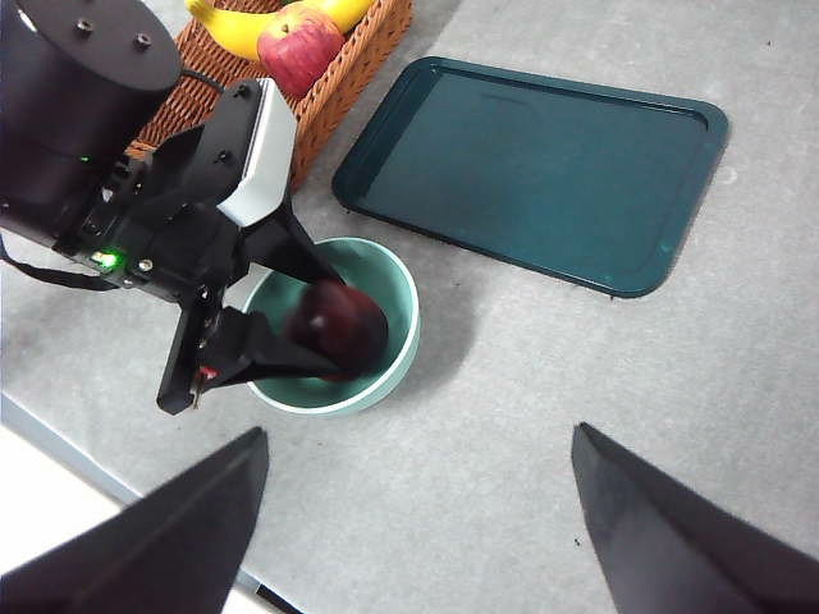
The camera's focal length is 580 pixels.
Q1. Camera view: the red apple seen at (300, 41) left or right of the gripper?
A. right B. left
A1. B

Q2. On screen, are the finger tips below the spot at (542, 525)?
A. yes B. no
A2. B

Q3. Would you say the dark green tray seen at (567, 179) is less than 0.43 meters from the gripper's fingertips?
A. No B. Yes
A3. B

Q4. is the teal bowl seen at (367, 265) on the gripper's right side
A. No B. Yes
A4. A

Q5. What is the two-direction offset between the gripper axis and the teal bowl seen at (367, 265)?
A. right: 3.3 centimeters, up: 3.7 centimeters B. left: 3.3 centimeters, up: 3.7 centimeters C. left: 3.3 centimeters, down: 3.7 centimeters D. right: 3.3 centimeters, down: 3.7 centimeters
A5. C

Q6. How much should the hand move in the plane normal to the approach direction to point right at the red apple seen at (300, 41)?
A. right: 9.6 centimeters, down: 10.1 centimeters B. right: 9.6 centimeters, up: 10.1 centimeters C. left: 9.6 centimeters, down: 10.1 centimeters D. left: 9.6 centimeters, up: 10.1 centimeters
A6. D

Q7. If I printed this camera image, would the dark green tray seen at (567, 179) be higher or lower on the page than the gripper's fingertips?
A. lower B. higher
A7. B

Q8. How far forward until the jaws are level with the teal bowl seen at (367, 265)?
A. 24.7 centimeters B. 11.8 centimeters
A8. A

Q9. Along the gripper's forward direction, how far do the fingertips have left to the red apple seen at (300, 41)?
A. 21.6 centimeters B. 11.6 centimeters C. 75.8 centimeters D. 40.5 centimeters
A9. D

